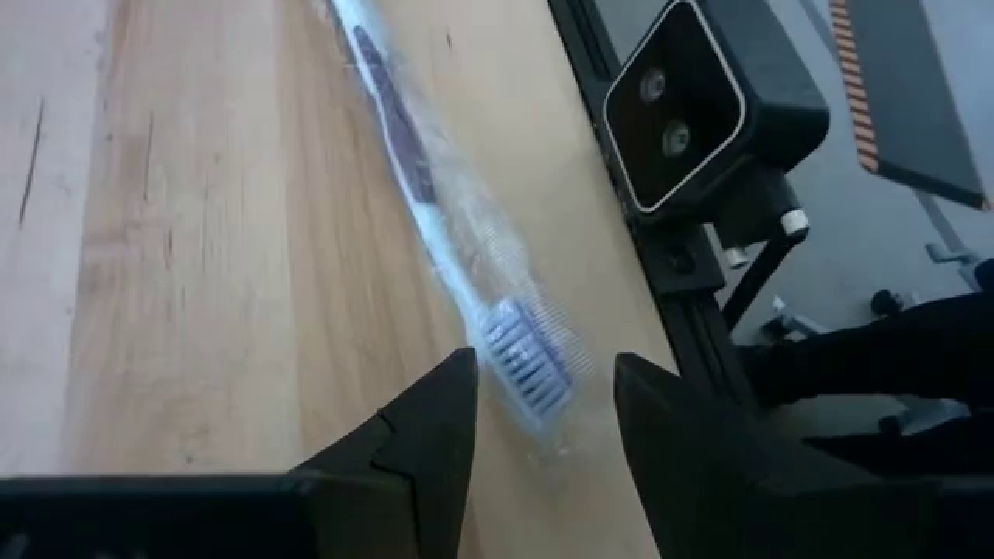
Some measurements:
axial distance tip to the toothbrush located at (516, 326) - 1.7 cm.
